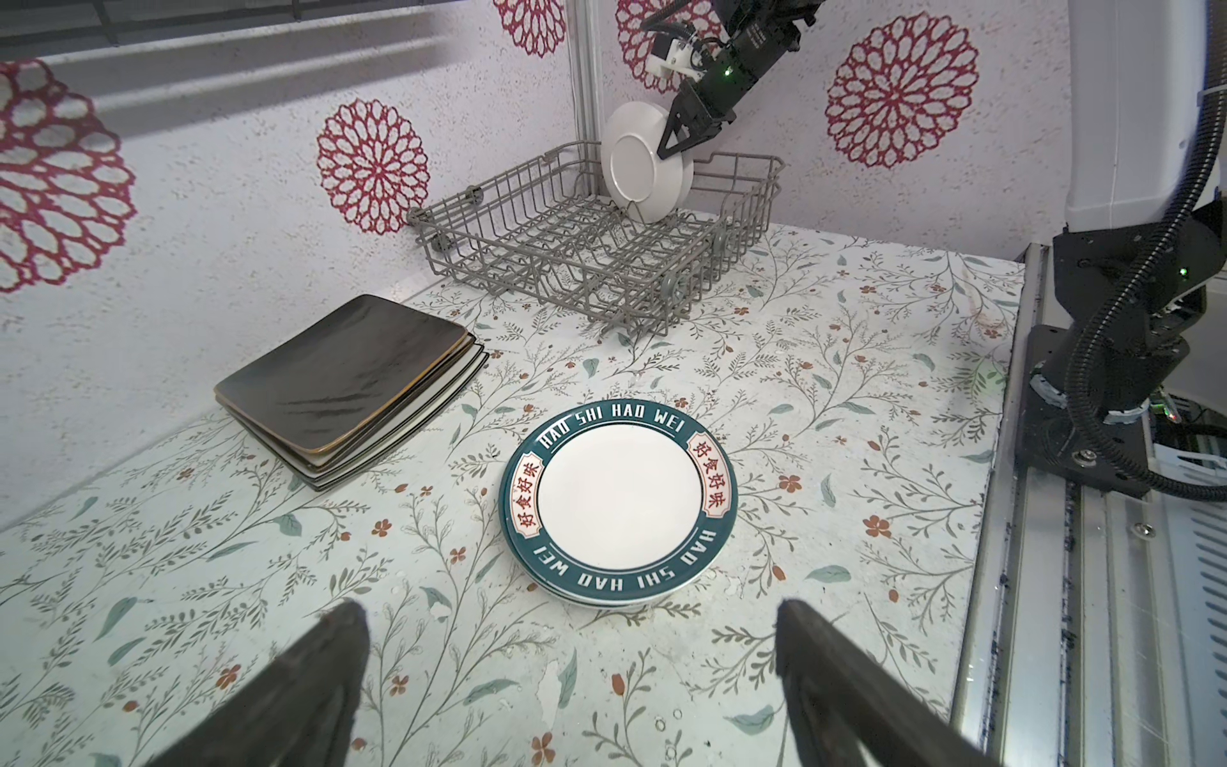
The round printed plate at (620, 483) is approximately 182 mm in width.
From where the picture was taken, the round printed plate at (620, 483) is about 362 mm away.
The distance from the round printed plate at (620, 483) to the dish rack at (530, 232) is 575 mm.
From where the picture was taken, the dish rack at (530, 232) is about 808 mm away.
